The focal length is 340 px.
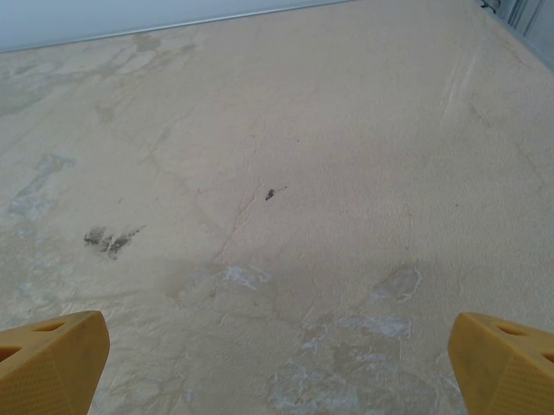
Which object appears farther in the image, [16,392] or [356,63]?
[356,63]

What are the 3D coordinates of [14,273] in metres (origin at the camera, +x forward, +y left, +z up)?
(0.190, 0.150, -0.038)

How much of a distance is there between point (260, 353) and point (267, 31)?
30.7 cm

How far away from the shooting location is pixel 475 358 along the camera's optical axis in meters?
0.084

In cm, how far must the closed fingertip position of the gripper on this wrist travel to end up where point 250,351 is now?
6.8

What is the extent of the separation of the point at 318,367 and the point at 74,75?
33.8 centimetres

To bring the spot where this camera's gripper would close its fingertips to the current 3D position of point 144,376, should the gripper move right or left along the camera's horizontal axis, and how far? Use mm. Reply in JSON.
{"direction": "left", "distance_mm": 61}

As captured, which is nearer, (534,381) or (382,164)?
(534,381)

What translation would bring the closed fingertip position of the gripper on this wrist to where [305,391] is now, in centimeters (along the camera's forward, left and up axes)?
(4.7, -1.0, -4.2)

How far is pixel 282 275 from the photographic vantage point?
174 millimetres

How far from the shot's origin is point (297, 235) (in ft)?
0.618

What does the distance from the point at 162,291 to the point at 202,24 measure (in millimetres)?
305

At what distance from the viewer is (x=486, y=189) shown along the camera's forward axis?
0.642 feet

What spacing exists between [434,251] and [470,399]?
0.098m

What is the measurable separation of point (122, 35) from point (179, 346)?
1.142 feet

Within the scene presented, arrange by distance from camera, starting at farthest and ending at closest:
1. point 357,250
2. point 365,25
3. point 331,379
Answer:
point 365,25
point 357,250
point 331,379

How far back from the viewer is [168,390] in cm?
14.6

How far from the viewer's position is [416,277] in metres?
0.167

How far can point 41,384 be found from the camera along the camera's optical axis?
7.2 centimetres

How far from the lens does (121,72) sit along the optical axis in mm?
316

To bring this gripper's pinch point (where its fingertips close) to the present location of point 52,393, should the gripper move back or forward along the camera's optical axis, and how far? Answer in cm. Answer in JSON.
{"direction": "back", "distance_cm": 1.9}

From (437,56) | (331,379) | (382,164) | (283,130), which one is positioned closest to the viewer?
(331,379)

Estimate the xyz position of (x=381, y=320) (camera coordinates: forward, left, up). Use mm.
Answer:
(156, -48, -53)

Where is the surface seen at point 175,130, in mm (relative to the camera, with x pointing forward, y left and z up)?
(255, 78, 57)

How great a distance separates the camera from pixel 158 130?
10.11 inches

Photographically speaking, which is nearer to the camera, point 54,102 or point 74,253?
point 74,253

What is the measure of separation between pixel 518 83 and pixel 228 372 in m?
0.283
